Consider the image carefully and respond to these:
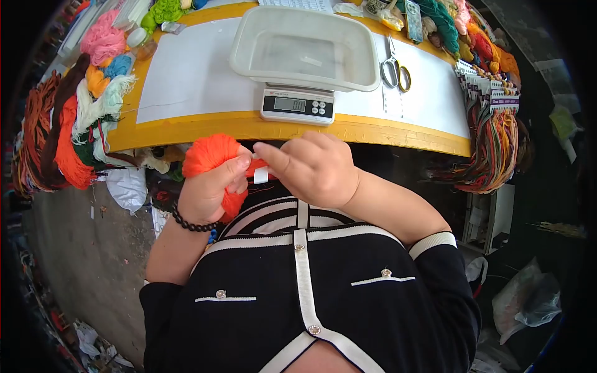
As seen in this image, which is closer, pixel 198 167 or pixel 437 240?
pixel 198 167

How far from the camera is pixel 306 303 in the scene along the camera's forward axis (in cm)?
17.7

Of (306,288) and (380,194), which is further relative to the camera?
(380,194)

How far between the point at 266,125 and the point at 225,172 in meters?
0.219

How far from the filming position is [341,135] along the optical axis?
410mm

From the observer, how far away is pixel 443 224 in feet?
0.839

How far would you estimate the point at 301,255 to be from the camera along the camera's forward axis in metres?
0.221

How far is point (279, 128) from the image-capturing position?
15.56 inches

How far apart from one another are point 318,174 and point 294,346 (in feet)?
0.583

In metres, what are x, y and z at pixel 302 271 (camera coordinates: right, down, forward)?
(0.008, 0.096, 0.207)

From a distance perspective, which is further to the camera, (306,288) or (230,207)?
(230,207)

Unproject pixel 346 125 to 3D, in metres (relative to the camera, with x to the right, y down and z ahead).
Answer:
(0.115, -0.142, 0.412)

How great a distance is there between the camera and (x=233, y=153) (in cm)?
22.3

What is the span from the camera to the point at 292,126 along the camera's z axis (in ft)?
1.306

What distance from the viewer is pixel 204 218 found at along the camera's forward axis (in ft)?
0.739

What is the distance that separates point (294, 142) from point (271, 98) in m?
0.224

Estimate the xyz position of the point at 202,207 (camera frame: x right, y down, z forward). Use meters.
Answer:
(-0.111, 0.023, 0.211)

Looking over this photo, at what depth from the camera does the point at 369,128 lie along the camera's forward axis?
0.415 meters

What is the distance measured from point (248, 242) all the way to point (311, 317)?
0.128 meters

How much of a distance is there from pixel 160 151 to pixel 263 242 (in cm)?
63.0

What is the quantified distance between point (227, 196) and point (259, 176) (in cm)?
6.4
